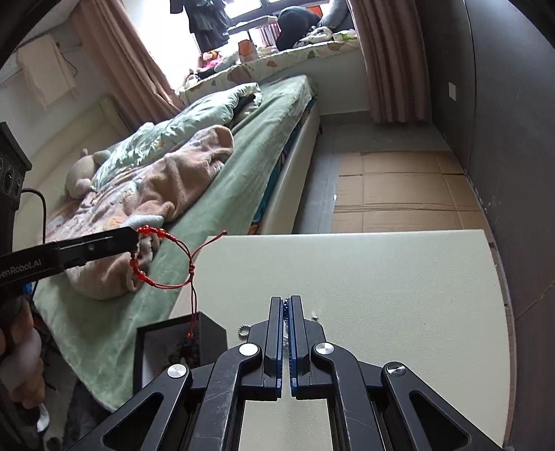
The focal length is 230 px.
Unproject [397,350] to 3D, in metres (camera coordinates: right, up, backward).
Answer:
(0.116, -0.120, -0.178)

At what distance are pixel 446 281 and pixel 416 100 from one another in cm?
148.6

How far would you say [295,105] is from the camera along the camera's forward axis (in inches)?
38.20

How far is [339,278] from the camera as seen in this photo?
0.261m

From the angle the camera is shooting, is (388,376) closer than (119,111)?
Yes

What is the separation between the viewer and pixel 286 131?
0.836m

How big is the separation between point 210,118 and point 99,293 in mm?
668

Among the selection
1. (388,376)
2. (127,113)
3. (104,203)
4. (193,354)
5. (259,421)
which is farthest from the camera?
(127,113)

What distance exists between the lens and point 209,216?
1.469 ft

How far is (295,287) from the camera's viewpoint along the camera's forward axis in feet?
0.896

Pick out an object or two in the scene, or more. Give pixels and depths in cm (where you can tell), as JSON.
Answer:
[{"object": "thin silver bead chain", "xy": [245, 329]}, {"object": "white table", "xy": [393, 287], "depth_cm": 22.7}, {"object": "bracelet", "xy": [151, 256]}, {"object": "box", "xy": [205, 332], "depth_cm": 21.2}]

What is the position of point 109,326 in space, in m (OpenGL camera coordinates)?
(-0.329, -0.186, -0.326)

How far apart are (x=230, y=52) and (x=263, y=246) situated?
2.440m

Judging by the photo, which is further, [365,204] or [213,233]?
[365,204]

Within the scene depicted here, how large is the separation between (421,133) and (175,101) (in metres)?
1.943

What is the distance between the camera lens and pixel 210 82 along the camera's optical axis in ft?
5.091

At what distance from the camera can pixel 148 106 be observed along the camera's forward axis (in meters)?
1.667

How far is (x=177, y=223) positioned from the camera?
0.471 m
